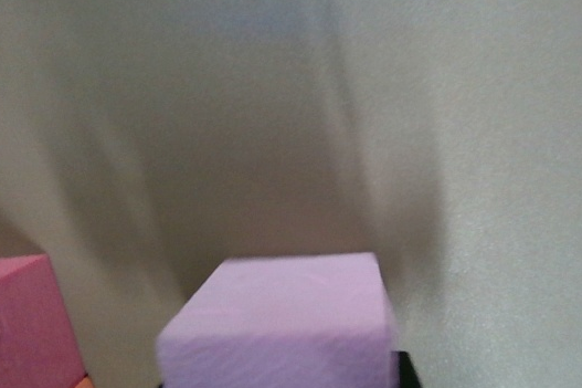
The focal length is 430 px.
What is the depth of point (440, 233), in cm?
15.8
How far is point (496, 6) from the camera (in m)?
0.14
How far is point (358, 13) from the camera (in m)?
0.14
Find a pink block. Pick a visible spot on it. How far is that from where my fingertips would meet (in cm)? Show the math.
Where the fingertips would meet: at (297, 382), depth ≈ 16.4 cm
Pink block: at (278, 367), depth ≈ 11.4 cm
Ahead = object depth − fingertip depth = 11.4 − 16.4 = -5.0 cm
Right of the fingertips ≈ -0.2 cm
Down from the fingertips ≈ -2.3 cm
Distance = √(ahead² + right² + down²) = √((-5.0)² + (-0.2)² + (-2.3)²) = 5.5 cm
